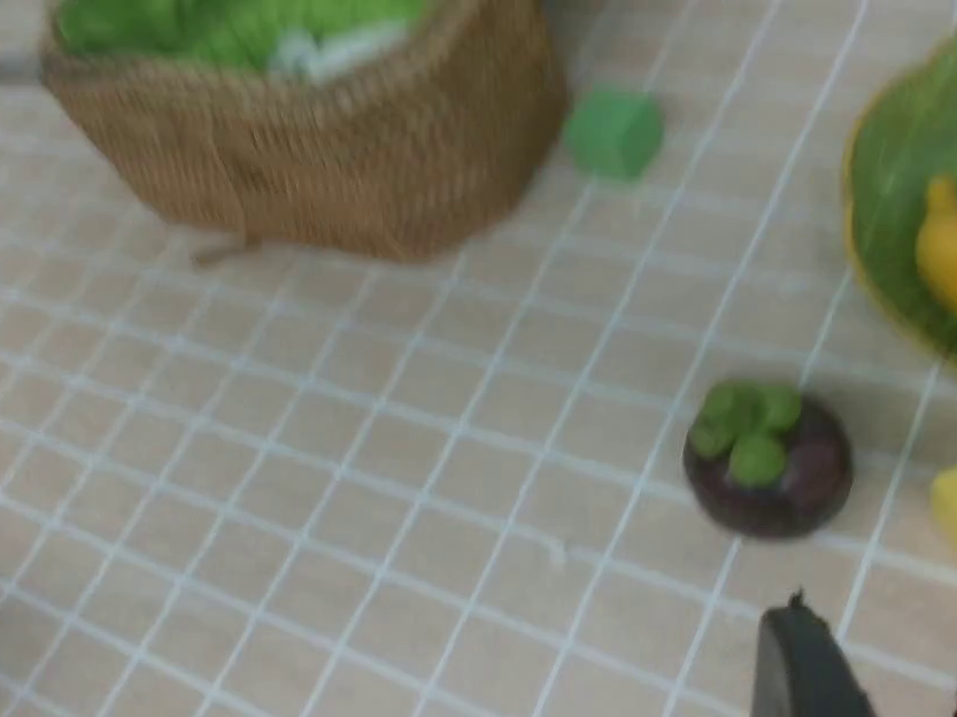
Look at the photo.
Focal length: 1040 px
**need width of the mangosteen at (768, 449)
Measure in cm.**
The mangosteen at (768, 449): about 6.2 cm.

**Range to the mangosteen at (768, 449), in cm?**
That's 38.0 cm.

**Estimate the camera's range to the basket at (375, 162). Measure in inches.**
The depth is 19.4 in.

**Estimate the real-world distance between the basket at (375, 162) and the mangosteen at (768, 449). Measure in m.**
Roughly 0.234 m.

